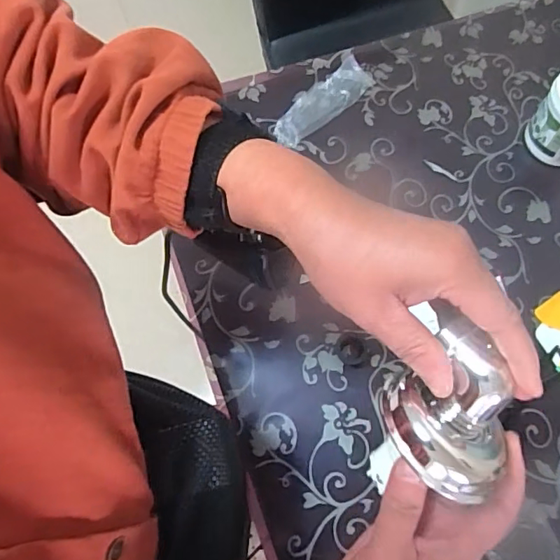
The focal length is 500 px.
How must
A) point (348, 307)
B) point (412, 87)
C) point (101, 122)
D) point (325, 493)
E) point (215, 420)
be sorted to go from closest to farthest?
point (348, 307) → point (101, 122) → point (215, 420) → point (325, 493) → point (412, 87)

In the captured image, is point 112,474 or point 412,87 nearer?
point 112,474

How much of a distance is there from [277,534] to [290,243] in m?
0.352

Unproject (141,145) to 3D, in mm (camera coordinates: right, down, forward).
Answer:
(-67, -67, 252)

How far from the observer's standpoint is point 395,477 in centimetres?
25.6

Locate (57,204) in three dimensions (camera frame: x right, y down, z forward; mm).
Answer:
(-133, -47, 321)

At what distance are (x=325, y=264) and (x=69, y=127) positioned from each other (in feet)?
0.506

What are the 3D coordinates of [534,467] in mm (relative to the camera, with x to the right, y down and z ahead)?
(258, 188, 485)

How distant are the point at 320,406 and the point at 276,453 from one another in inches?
2.47

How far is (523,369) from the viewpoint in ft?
0.732

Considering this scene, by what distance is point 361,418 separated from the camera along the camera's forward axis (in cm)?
51.4

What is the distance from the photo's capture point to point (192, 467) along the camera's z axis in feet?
1.149

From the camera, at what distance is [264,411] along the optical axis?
0.525 meters

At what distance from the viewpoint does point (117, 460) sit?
0.275 m

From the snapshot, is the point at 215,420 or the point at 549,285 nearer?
the point at 215,420

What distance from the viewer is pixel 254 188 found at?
0.815 ft

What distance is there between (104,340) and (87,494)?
0.249 feet

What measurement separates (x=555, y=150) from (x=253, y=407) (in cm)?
46.1

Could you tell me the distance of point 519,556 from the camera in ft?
1.439

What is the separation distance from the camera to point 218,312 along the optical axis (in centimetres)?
56.1

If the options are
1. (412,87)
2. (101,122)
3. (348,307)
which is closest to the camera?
(348,307)

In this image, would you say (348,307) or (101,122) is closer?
(348,307)

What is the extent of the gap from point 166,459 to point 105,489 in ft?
0.276
